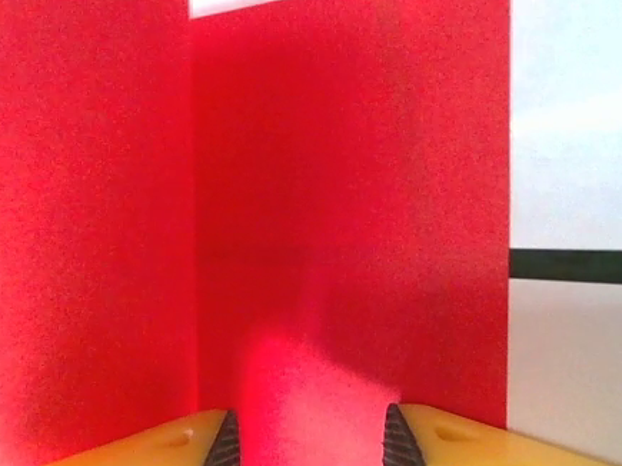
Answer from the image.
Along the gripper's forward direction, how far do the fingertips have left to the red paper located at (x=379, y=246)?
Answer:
Approx. 0.8 cm
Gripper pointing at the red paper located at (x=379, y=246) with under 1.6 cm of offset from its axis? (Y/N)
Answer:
N
